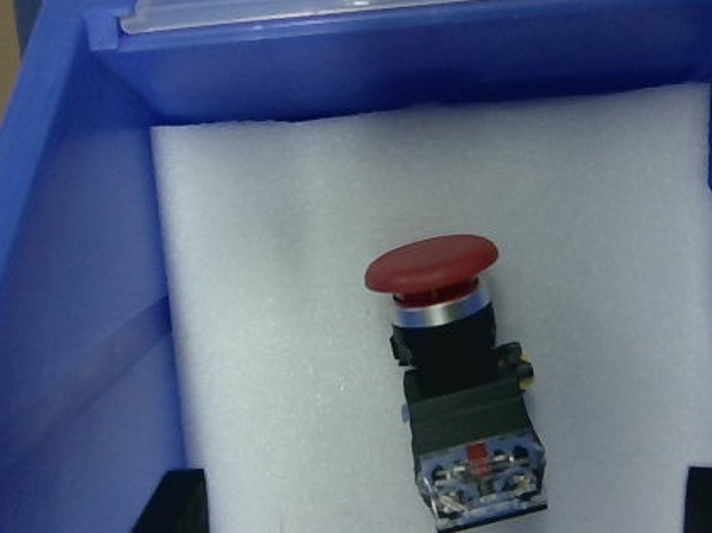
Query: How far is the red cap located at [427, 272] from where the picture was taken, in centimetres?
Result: 20.7 cm
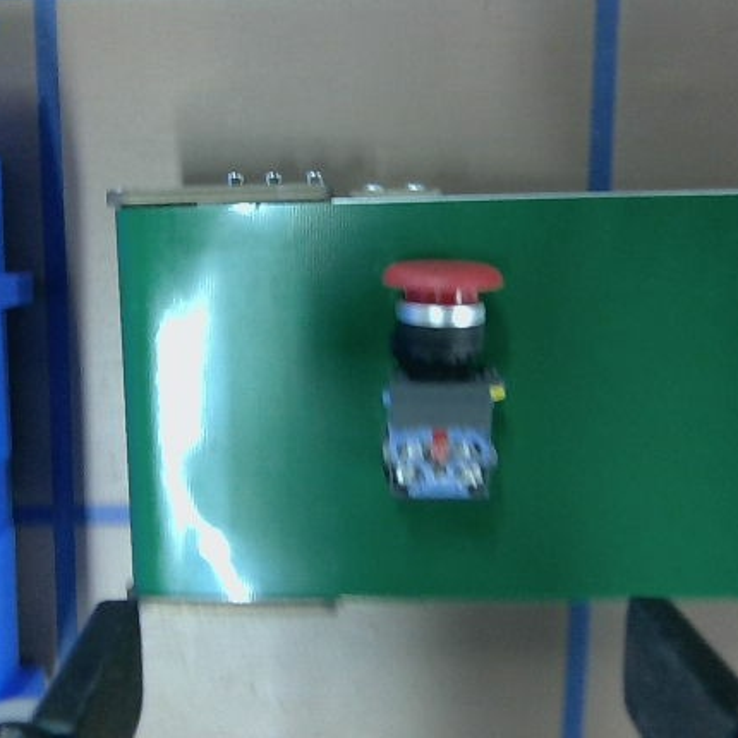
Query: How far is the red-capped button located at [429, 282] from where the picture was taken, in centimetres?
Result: 27.4 cm
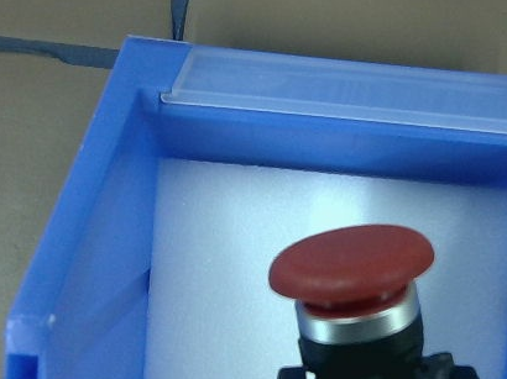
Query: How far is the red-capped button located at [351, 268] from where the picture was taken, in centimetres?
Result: 14.0 cm
